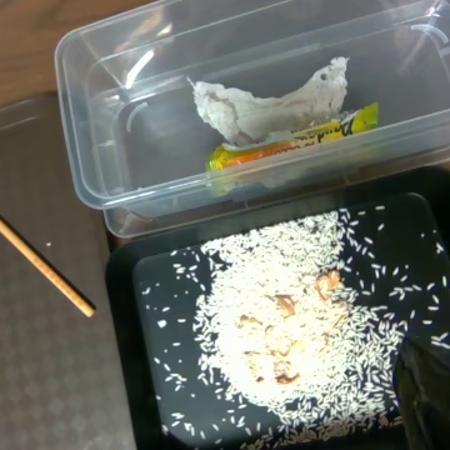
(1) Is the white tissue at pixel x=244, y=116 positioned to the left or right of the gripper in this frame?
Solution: The white tissue at pixel x=244, y=116? right.
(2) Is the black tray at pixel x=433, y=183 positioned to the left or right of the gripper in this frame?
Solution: The black tray at pixel x=433, y=183? right.
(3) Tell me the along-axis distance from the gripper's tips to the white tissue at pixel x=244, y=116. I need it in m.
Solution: 0.265 m forward.
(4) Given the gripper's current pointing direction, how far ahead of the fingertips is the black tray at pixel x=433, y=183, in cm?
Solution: The black tray at pixel x=433, y=183 is 22.0 cm ahead.
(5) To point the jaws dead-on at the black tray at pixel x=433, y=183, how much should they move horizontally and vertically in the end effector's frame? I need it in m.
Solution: The gripper should go 0.184 m right and 0.028 m down.
